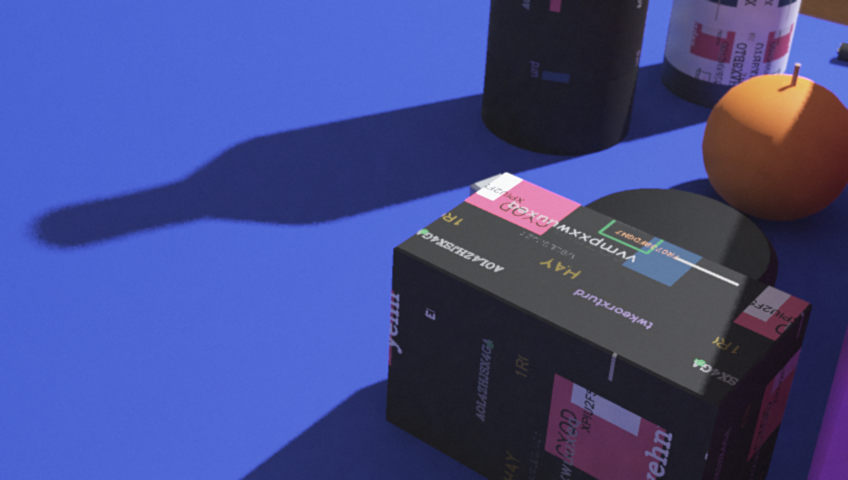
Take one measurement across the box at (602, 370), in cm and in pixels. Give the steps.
Actual size ≈ 14.1 cm
Opposite edges: (392, 281), (774, 444)
Size in the image = sqrt((774 - 392)^2 + (444 - 281)^2) = 415 px
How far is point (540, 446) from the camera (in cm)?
42.7
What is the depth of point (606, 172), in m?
0.628
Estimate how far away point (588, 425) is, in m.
0.409
